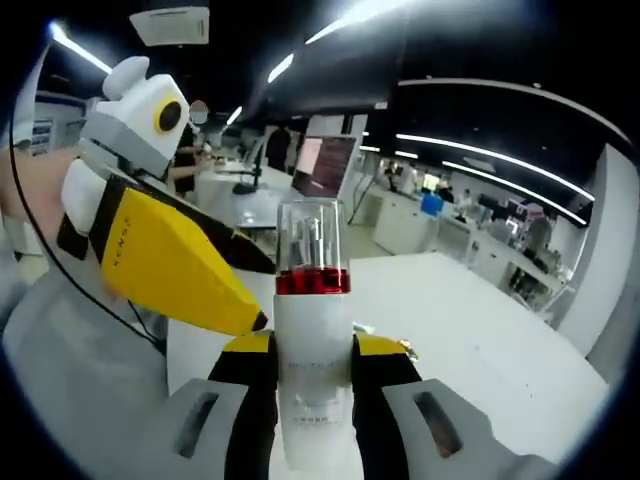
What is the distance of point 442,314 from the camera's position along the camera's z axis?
1.602 ft

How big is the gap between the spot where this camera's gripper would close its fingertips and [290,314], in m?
0.05

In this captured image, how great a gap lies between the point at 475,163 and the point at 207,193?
236.10 inches

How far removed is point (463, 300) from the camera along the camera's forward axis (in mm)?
580

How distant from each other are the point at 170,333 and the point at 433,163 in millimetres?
6055

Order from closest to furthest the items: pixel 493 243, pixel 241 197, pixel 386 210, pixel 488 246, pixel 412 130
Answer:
1. pixel 241 197
2. pixel 488 246
3. pixel 493 243
4. pixel 386 210
5. pixel 412 130

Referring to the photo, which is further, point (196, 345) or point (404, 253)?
point (404, 253)

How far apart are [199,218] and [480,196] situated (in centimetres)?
613.3

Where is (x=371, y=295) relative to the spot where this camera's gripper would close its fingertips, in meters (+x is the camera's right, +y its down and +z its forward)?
(0.132, 0.087, 0.402)

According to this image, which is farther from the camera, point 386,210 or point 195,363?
point 386,210

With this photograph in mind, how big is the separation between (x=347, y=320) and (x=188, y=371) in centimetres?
28.2

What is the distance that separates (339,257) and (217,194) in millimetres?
1816

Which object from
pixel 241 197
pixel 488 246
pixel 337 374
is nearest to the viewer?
pixel 337 374

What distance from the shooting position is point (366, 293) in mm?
536

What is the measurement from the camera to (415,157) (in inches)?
192.75

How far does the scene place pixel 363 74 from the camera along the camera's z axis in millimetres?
382

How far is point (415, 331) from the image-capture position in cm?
41.5

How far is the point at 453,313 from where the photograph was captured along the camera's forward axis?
0.50 meters

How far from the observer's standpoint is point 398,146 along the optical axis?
4904 millimetres

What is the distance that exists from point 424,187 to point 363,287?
16.222 feet

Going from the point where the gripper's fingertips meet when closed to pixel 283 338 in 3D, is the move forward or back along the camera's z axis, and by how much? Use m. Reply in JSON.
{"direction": "back", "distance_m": 0.038}

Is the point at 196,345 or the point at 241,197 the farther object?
the point at 241,197

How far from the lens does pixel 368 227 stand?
11.919ft

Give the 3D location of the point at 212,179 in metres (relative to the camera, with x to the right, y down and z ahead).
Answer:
(-0.880, -0.521, 1.590)

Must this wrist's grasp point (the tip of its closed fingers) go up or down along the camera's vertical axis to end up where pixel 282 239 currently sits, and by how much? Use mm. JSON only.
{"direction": "up", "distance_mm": 56}

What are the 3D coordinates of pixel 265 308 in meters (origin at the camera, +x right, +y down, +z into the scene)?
(-0.103, 0.136, 0.404)

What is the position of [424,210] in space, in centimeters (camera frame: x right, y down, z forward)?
(144.1, -40.8, 255.7)
